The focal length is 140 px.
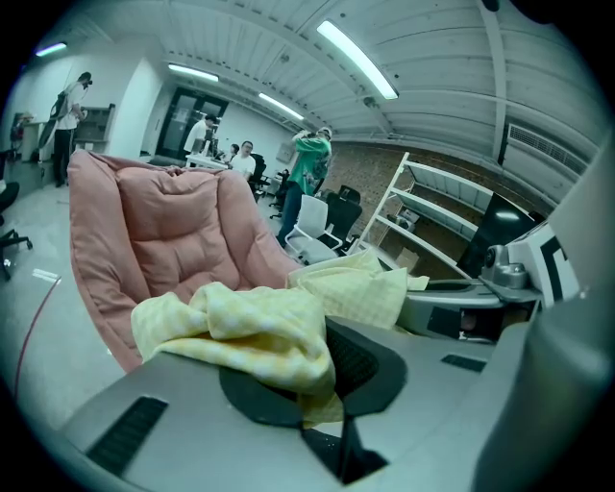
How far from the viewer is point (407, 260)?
59.40 inches

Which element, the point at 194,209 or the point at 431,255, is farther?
the point at 431,255

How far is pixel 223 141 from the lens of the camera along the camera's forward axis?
138.68 inches

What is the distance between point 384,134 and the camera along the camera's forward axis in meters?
2.320

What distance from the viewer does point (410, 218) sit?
1.785 m

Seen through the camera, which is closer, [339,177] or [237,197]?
[237,197]

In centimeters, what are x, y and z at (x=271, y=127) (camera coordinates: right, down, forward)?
(-118.0, -379.4, 384.0)

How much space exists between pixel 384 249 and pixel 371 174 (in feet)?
5.151

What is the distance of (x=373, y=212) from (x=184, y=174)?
274.4 cm

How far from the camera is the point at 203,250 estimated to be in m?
0.449

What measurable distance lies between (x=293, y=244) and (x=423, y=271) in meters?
1.830

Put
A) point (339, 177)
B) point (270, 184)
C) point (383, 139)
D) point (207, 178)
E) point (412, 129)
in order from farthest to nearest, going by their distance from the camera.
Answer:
1. point (270, 184)
2. point (339, 177)
3. point (383, 139)
4. point (412, 129)
5. point (207, 178)

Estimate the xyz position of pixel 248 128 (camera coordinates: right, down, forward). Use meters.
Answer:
(-1.846, -3.617, 3.583)

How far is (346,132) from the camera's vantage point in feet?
11.006

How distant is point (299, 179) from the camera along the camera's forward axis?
1.493 meters

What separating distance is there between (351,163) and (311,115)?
187.4 cm

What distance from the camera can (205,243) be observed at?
45.8 centimetres
